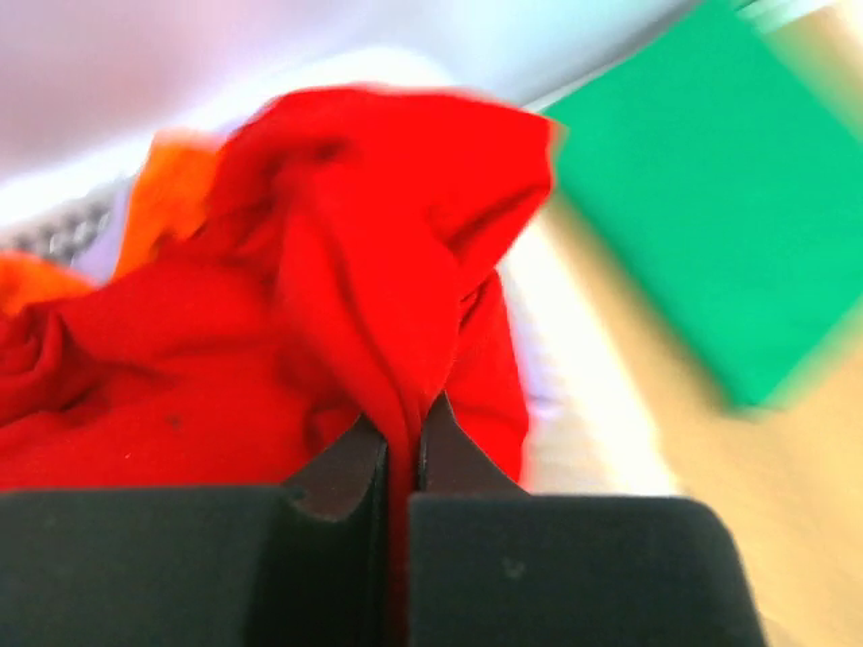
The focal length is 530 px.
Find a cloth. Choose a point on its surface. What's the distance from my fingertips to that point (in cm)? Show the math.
Where the fingertips would meet: pixel (414, 388), depth ≈ 14.9 cm
Cloth: pixel (711, 171), depth ≈ 34.9 cm
Ahead = object depth − fingertip depth = 34.9 − 14.9 = 20.0 cm
Right of the fingertips ≈ 19.0 cm
Down from the fingertips ≈ -12.2 cm
Straight-line distance = √(ahead² + right² + down²) = √(20.0² + 19.0² + (-12.2)²) = 30.2 cm
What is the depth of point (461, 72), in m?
0.33
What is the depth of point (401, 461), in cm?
9.1
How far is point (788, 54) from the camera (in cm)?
37.9
